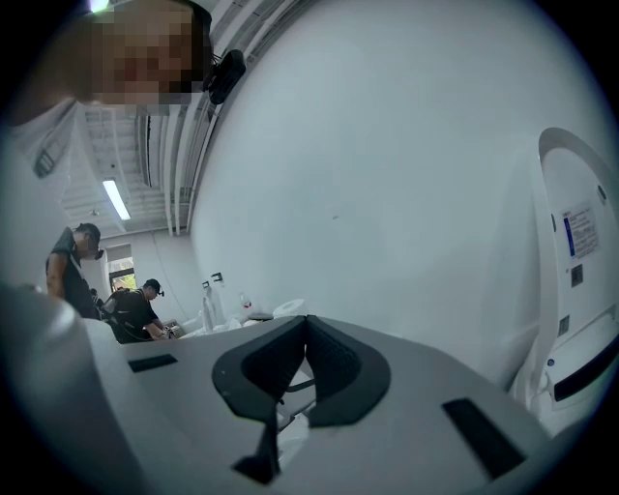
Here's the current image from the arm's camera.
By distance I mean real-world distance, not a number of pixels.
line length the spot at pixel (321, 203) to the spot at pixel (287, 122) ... 47 centimetres.
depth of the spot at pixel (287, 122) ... 59 centimetres.
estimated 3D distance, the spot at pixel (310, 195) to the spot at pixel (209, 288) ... 120 centimetres.
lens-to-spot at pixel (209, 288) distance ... 112 centimetres.
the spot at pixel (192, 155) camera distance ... 144 centimetres.
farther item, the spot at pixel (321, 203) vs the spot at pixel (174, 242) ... The spot at pixel (174, 242).
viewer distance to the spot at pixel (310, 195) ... 57 centimetres.
